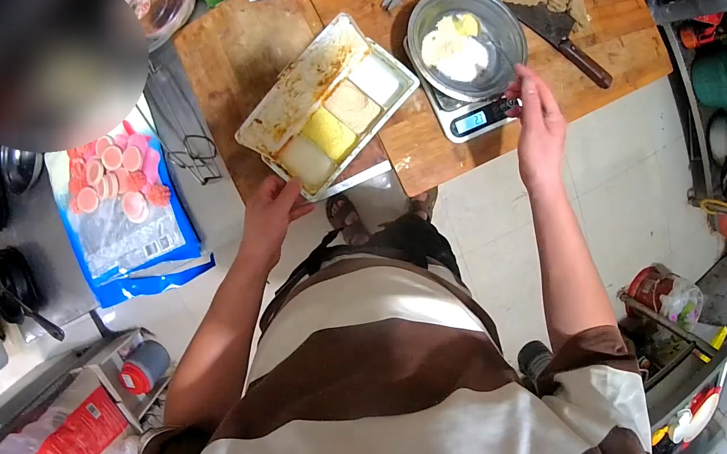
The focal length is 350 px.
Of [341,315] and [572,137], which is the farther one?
[572,137]

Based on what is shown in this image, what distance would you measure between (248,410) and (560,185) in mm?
383

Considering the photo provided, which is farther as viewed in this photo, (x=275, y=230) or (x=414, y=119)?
(x=414, y=119)

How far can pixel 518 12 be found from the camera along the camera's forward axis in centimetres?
44.9

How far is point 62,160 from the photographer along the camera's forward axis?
486 mm

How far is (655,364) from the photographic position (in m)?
1.084

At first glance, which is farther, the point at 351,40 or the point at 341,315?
the point at 351,40

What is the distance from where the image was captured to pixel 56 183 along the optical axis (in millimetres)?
497

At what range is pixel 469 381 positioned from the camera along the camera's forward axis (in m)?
0.263

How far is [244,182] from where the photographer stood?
49.9cm

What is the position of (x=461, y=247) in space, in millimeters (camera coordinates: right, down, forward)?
(386, 83, 1335)

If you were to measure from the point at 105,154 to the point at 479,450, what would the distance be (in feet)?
2.195

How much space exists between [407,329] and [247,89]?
1.313ft

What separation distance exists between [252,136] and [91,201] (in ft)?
1.283

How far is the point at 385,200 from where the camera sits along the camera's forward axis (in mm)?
1313

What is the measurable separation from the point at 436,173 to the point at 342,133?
0.151 metres

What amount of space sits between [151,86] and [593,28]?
2.593 ft

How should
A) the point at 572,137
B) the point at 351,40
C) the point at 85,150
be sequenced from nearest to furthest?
the point at 351,40, the point at 85,150, the point at 572,137

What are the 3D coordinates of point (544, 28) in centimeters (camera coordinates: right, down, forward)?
(30.0, -32.1, 44.9)

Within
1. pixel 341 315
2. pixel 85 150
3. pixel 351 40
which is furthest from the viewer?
pixel 85 150

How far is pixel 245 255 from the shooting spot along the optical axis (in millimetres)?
396

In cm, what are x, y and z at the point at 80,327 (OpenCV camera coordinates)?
(-147.4, 55.0, 132.8)

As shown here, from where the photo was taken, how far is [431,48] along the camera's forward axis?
43.5 centimetres
